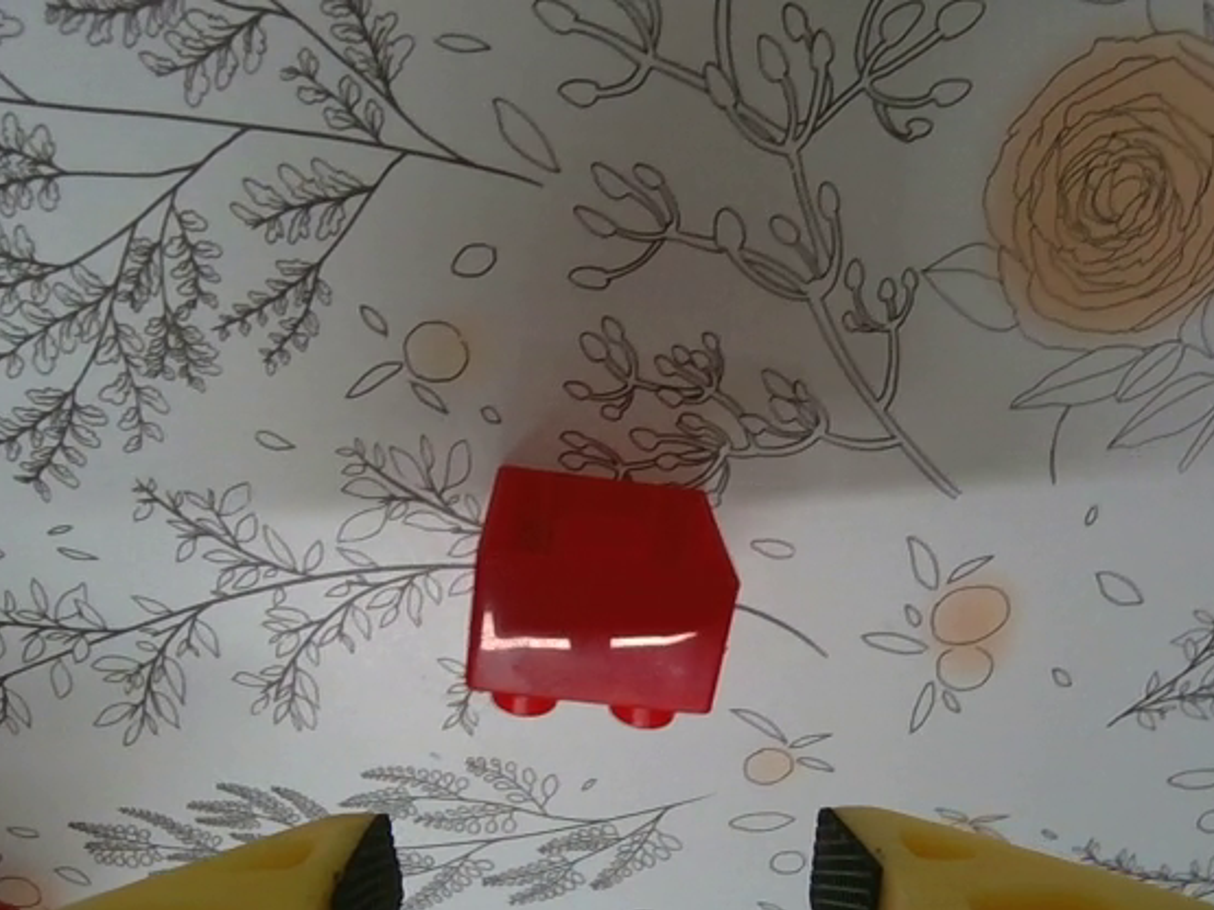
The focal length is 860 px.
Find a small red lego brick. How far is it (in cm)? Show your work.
Location: (602, 613)
Endpoints: (472, 585), (731, 616)
Apparent size = sqrt((731 - 472)^2 + (616 - 585)^2) = 261 px
Actual size: about 3.1 cm
Distance from the camera = focal length * actual size / apparent size = 860 * 3.1 / 261 = 10.2 cm
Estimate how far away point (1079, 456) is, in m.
0.13
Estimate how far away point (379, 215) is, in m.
0.11
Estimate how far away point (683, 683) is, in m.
0.10
